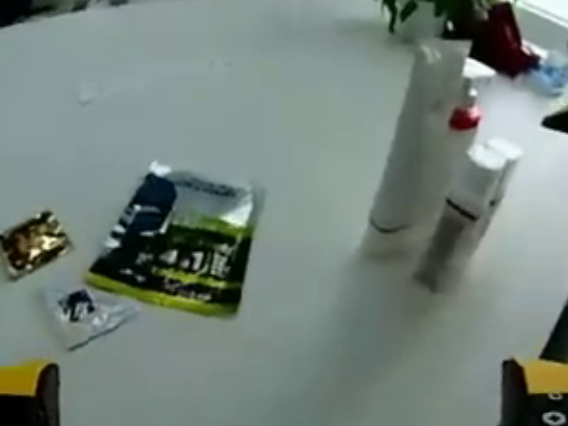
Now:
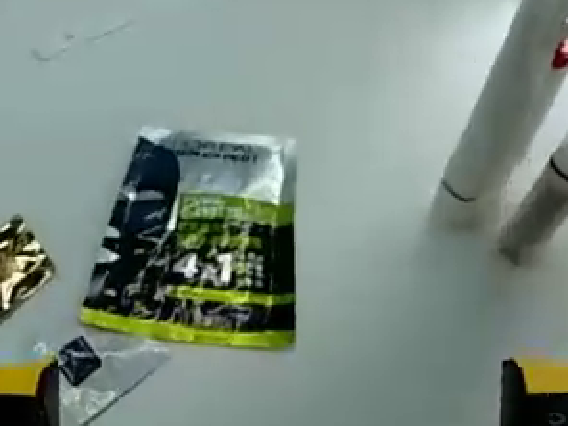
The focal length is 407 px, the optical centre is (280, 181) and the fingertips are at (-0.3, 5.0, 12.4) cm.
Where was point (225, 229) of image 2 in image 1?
[201, 237]
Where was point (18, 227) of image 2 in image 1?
[48, 217]
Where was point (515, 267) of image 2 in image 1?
[430, 291]
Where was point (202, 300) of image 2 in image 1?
[176, 279]
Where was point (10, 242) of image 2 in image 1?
[40, 226]
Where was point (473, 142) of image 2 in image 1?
[391, 187]
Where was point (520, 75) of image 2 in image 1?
[419, 133]
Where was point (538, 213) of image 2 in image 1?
[438, 241]
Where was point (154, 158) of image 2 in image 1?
[157, 185]
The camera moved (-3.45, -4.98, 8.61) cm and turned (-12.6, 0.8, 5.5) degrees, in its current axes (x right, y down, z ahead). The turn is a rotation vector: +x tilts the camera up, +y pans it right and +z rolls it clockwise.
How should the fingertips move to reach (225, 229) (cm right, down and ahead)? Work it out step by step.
Match in image 1: (201, 237)
Lens distortion: small
With the camera's turn undone = (201, 237) rotated by (12.6, -0.8, -5.5) degrees = (197, 155)
Disparity in y = 155 - 229 = -74 px
Pixels from centre = 155 - 181 = -26 px
Depth = (focal length × move down - pixels from centre × move ahead) / disparity = (407 × (-4.98) - (-26) × 8.61) / (-74) = (-2026.86 - (-223.86)) / (-74) = -1803 / (-74) = 24.4 cm
Right of the camera = (x - centre x) × depth / focal length = (225 - 280) × 24.4 / 407 = -3.3 cm
Down from the camera = (y - centre y) × depth / focal length = (229 - 181) × 24.4 / 407 = 2.9 cm
From the fingertips = (right, down, depth) - fingertips = (-3.3, 2.9, 24.4) - (-0.3, 5.0, 12.4) = (-3.0, -2.1, 12.0) cm
Between the fingers? no
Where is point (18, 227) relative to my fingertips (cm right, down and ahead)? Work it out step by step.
Match in image 1: (48, 217)
Lens distortion: large, but it mostly cancels out here
With the camera's turn undone = (48, 217) rotated by (12.6, -0.8, -5.5) degrees = (41, 150)
Disparity in y = 150 - 227 = -77 px
Pixels from centre = 150 - 181 = -31 px
Depth = (focal length × move down - pixels from centre × move ahead) / disparity = (407 × (-4.98) - (-31) × 8.61) / (-77) = (-2026.86 - (-266.91)) / (-77) = -1759.95 / (-77) = 22.9 cm
Right of the camera ≈ -17.5 cm
Down from the camera ≈ 3.1 cm
From the fingertips = (right, down, depth) - fingertips = (-17.5, 3.1, 22.9) - (-0.3, 5.0, 12.4) = (-17.2, -1.9, 10.5) cm
Between the fingers? no
